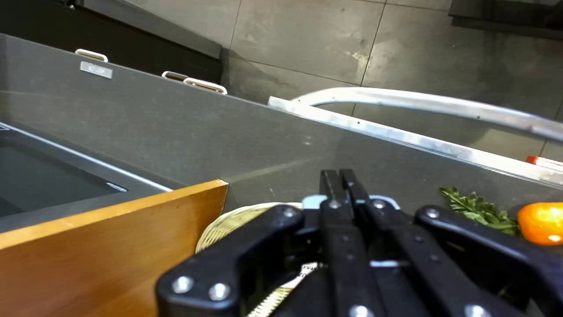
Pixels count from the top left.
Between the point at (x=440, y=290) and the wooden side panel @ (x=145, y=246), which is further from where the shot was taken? The wooden side panel @ (x=145, y=246).
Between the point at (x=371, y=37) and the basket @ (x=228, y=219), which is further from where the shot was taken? The point at (x=371, y=37).
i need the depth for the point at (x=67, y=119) About 59.4 cm.
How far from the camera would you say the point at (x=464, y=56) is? About 112.4 cm.
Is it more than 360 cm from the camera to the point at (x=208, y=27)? Nope.
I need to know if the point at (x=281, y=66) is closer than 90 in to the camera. Yep.
